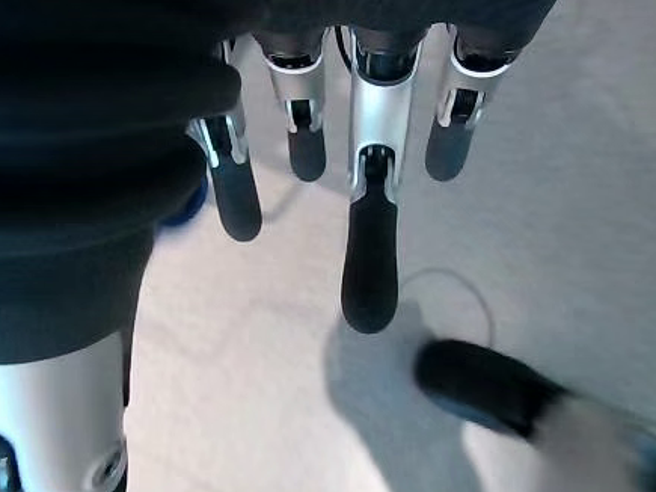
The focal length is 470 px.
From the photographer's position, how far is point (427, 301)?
0.469 m

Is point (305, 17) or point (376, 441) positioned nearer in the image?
point (305, 17)

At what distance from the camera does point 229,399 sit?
1.560 feet

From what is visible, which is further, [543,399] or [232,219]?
[543,399]

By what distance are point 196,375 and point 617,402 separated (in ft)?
1.313

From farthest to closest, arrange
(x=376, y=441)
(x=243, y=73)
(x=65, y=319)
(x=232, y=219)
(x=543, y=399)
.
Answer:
(x=243, y=73)
(x=376, y=441)
(x=543, y=399)
(x=232, y=219)
(x=65, y=319)

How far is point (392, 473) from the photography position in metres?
0.441

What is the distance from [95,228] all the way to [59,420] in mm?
45

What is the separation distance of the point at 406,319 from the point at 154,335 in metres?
0.261

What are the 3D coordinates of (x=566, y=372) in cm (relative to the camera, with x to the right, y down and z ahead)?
(21.9, 11.7, 43.8)

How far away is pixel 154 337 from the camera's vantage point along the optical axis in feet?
1.620

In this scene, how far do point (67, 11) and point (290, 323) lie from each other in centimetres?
44.5

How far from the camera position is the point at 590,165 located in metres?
0.465

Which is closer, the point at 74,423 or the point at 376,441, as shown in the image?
the point at 74,423

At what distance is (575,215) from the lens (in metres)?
0.460

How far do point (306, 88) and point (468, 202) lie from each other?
1.115ft

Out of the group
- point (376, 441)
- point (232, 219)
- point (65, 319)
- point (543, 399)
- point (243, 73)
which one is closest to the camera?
point (65, 319)

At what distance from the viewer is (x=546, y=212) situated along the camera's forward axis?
18.32 inches

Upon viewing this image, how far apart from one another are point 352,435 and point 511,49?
0.411 meters

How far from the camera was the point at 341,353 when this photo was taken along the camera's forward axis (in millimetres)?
469

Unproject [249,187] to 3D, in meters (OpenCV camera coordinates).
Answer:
(-0.028, -0.020, 0.168)

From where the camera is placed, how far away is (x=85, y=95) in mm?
51

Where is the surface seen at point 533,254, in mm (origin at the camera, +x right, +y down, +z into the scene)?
(195, 9, 461)
